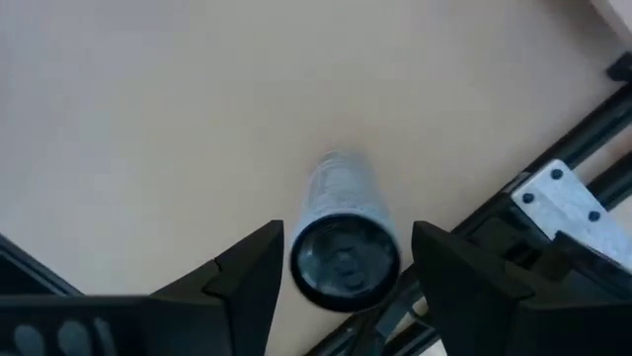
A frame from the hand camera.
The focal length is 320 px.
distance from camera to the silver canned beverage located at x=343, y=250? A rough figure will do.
The camera is separated from the silver canned beverage located at x=343, y=250 by 14cm.
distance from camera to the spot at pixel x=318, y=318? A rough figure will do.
The camera is separated from the spot at pixel x=318, y=318 by 30cm.
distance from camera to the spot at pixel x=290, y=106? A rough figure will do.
The camera is separated from the spot at pixel x=290, y=106 by 26cm.
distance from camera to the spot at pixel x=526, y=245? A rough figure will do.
The camera is separated from the spot at pixel x=526, y=245 by 24cm.
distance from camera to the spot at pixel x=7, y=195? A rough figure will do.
The camera is separated from the spot at pixel x=7, y=195 by 31cm.
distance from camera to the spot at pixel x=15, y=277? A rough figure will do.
The camera is separated from the spot at pixel x=15, y=277 by 32cm.
